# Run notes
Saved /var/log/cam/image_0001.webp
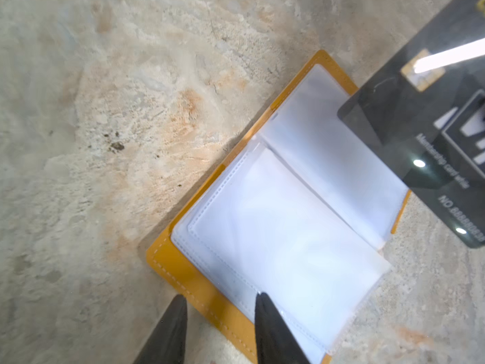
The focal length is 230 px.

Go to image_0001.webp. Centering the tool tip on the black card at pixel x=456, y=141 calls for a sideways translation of 3.6 inches right.
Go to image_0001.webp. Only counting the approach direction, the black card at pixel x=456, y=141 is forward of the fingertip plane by 0.8 inches.
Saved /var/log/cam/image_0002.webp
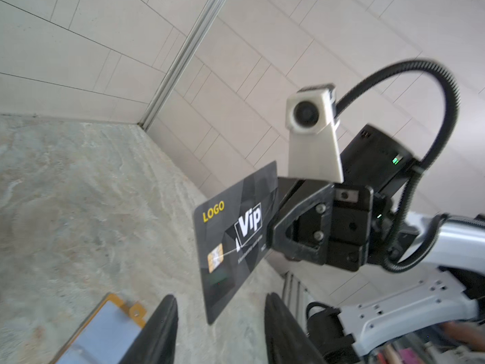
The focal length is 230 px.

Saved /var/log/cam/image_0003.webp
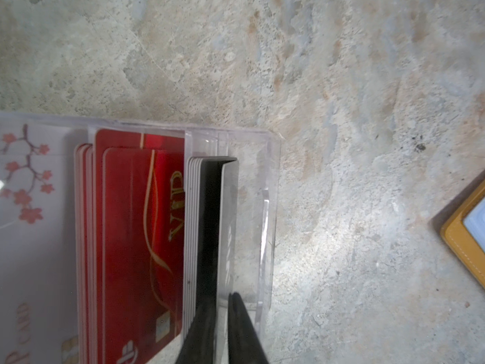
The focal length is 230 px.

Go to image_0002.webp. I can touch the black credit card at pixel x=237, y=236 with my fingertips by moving 0.4 inches right, 0.2 inches up and 1.3 inches forward.
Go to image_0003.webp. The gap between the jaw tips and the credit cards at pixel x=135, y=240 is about 1.7 inches.
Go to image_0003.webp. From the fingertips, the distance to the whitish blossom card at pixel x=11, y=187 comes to 3.3 inches.
